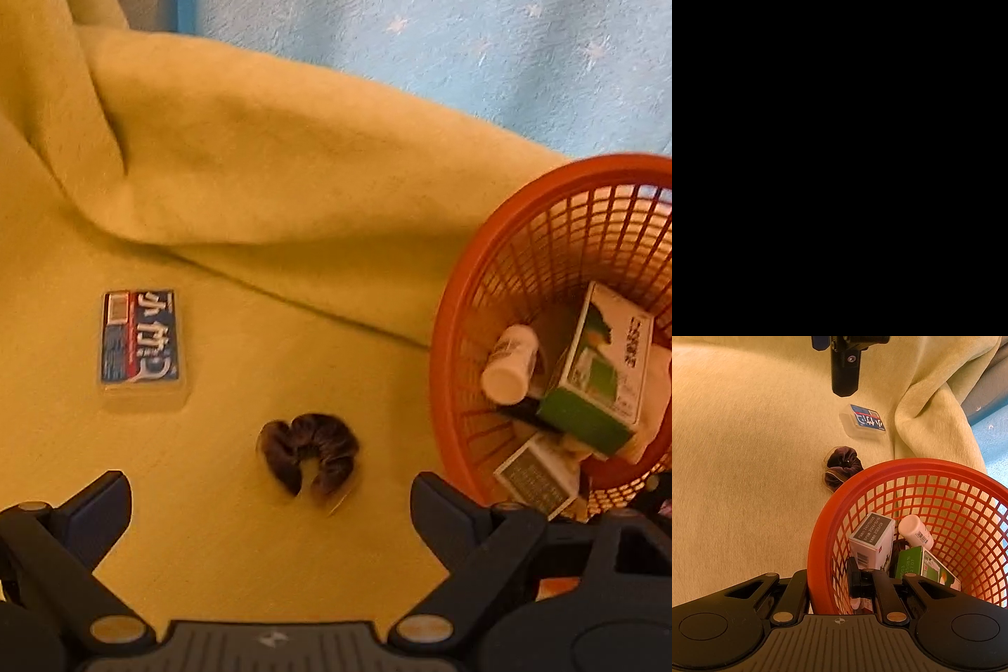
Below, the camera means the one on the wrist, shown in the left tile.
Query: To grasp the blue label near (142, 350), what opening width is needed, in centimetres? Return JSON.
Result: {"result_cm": 4.9}
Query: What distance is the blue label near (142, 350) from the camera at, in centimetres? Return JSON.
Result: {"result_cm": 31.2}
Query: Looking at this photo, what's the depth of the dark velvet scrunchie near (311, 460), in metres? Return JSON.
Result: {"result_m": 0.317}
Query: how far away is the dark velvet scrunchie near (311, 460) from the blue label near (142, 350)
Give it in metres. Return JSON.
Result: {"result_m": 0.124}
